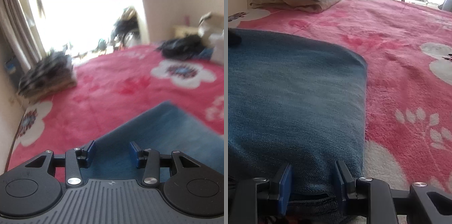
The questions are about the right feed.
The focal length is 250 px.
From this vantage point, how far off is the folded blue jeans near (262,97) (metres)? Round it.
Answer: The folded blue jeans near (262,97) sits about 0.21 m away.
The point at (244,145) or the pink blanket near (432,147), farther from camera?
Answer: The farther one is the pink blanket near (432,147).
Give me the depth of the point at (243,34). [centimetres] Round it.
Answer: Roughly 28 cm.
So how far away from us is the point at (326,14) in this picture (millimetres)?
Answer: Roughly 610 mm.
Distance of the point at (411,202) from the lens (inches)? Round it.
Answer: Roughly 3 in.
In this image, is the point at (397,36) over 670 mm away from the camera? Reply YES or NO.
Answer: NO
